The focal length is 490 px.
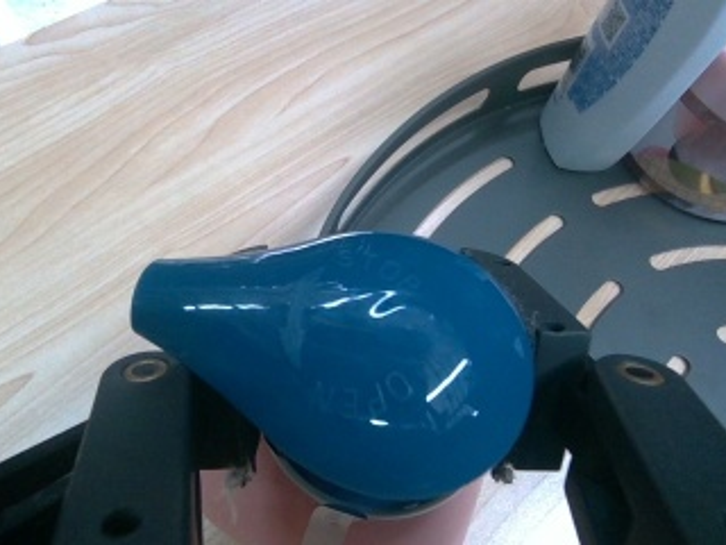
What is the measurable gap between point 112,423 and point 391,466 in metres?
0.038

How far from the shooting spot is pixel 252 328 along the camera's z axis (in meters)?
0.070

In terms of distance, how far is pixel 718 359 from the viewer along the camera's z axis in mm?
226

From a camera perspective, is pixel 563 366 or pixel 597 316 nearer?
pixel 563 366

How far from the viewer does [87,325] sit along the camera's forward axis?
202 millimetres

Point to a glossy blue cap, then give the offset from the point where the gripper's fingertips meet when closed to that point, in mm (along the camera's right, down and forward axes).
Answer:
[336, 350], offset (-3, 3, -45)

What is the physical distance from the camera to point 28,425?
182 mm

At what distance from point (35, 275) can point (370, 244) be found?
0.199 m

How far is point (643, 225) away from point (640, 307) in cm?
4.6

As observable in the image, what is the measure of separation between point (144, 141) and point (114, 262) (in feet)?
0.236

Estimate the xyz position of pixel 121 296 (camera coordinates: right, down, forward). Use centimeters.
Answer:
(-10.8, 1.1, 21.0)

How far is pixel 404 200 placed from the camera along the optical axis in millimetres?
247

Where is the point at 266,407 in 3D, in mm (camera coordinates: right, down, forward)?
(-14, 20, 72)

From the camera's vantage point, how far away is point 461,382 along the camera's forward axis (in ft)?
0.227

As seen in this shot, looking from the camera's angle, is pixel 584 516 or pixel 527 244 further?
pixel 527 244

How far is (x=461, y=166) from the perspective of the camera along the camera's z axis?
260 millimetres

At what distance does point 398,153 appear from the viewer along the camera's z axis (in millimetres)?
251

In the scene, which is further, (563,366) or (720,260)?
(720,260)
